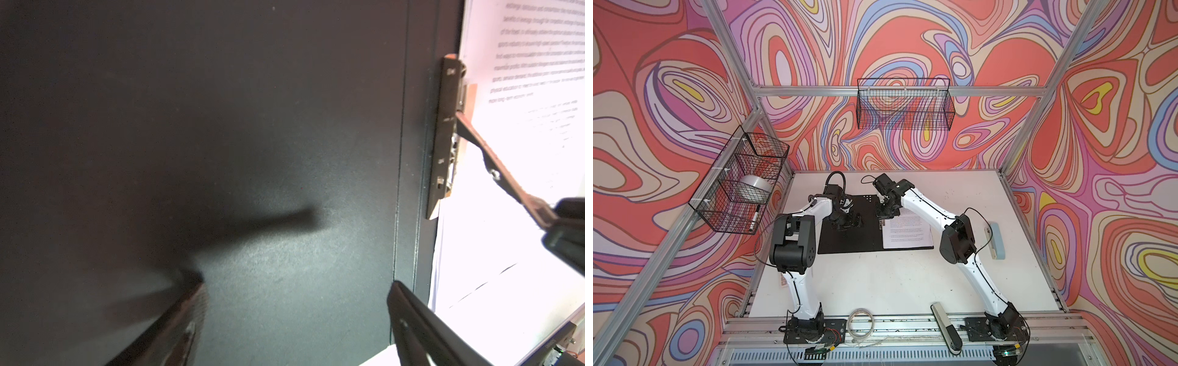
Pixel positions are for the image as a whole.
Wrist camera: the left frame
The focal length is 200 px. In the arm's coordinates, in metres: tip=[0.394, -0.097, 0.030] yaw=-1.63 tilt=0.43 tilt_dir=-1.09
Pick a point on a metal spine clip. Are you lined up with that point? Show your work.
Metal spine clip: at (443, 136)
Going straight down, the gripper lands at: (280, 272)
Offset right in the image ≈ 0.107 m
Offset up in the image ≈ 0.066 m
Image right, in the arm's axes = (cos(yaw), sin(yaw)) = (cos(-1.63), sin(-1.63)) = (-0.059, -0.998)
Image up, in the arm's axes = (-sin(yaw), cos(yaw)) = (0.998, -0.059)
Move = offset right × image right + offset up × image up = 0.107 × (-0.059, -0.998) + 0.066 × (0.998, -0.059) = (0.060, -0.111) m
New position = tip + move = (0.394, -0.097) + (0.060, -0.111) = (0.454, -0.208) m
Length of the move = √(0.060² + (-0.111)²) = 0.126 m
Lined up (within 0.02 m)? 0.126 ≥ 0.02, so no
